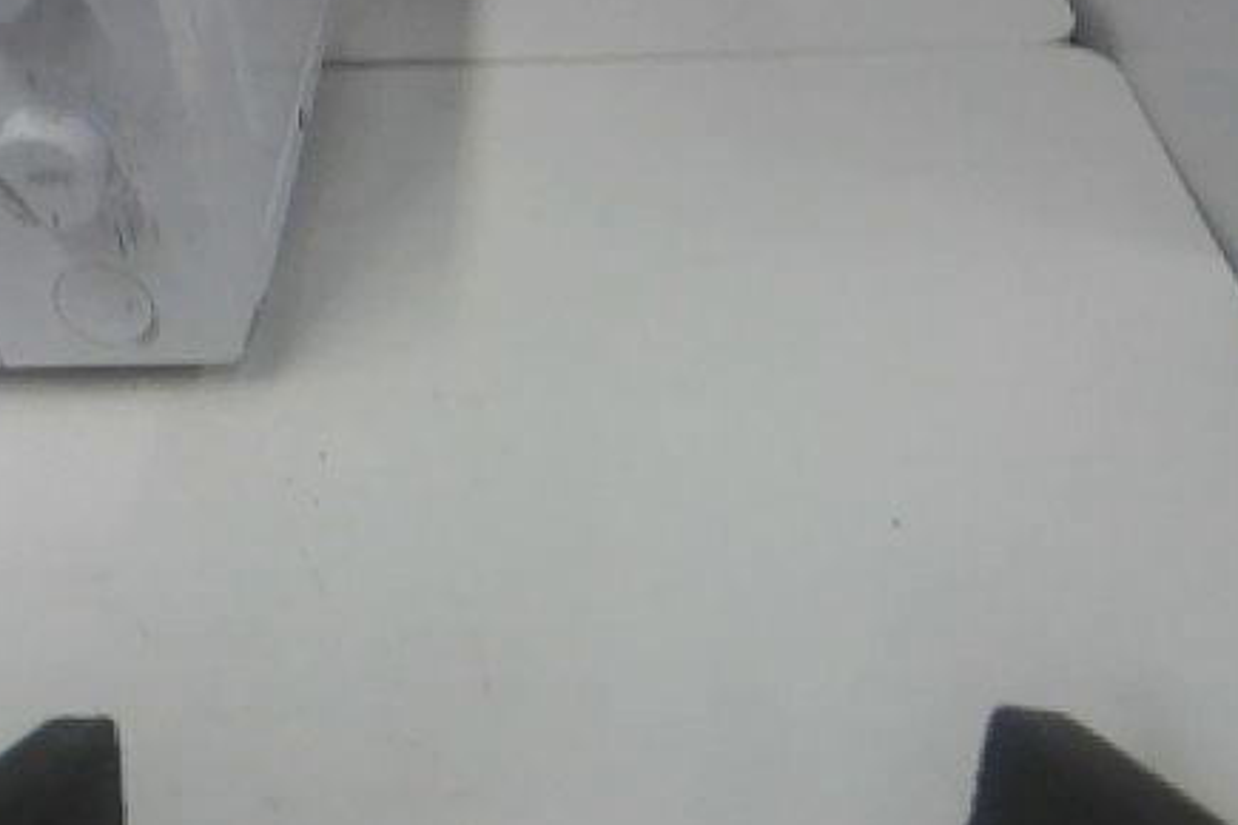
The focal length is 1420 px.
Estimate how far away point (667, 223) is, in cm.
62.9
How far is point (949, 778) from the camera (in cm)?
42.7
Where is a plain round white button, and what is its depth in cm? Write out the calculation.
Pixel: (101, 300)
Edges: (69, 269), (139, 339)
Size in the image = sqrt((139 - 69)**2 + (339 - 269)**2) = 99 px
True size ~ 3.6 cm
Depth = focal length * true size / size in the image = 1420 * 3.6 / 99 = 51.6 cm
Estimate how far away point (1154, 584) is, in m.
0.48
